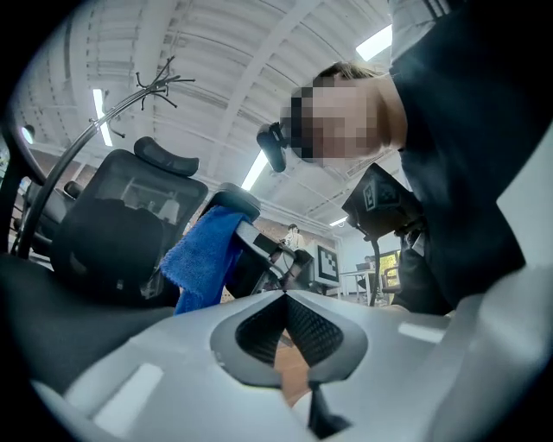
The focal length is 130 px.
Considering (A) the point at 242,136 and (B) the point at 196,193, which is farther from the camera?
(A) the point at 242,136

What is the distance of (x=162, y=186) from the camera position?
42.0 centimetres

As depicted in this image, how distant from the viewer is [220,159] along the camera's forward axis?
7.968 ft

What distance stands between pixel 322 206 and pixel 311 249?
3.60 meters

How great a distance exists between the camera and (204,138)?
6.596ft

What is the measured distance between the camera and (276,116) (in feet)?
5.64

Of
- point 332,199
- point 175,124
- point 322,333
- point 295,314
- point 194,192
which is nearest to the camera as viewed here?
point 322,333

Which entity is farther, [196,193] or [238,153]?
[238,153]

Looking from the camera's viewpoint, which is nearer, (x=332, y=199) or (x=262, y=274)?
(x=262, y=274)

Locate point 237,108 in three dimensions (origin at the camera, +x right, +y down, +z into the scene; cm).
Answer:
(-68.2, -181.6, 159.7)

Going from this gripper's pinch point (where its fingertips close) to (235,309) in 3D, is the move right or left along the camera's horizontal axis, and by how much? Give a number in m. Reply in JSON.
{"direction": "left", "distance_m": 0.038}

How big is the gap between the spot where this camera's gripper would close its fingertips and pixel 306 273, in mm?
62

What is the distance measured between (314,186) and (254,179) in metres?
1.47

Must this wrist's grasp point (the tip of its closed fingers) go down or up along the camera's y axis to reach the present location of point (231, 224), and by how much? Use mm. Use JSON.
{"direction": "up", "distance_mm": 52}

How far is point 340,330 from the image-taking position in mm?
52

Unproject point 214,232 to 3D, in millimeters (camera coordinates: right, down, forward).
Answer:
(-85, 11, 158)

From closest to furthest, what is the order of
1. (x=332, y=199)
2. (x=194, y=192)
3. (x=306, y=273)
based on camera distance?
(x=306, y=273)
(x=194, y=192)
(x=332, y=199)

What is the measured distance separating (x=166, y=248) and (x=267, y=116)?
2.25 m

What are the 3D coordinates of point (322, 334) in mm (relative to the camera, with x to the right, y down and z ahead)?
(25, 67, 63)

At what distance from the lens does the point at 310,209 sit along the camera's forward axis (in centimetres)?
372.8

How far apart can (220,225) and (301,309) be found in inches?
5.53

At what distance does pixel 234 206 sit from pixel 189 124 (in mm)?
2834

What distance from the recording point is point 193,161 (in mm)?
566

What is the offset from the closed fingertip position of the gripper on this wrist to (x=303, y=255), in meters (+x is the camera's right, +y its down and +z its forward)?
(0.024, -0.008, 0.071)

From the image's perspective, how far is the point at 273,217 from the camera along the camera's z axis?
12.106ft

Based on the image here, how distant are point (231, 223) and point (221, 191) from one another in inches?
1.90

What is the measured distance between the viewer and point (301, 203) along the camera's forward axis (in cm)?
353.0
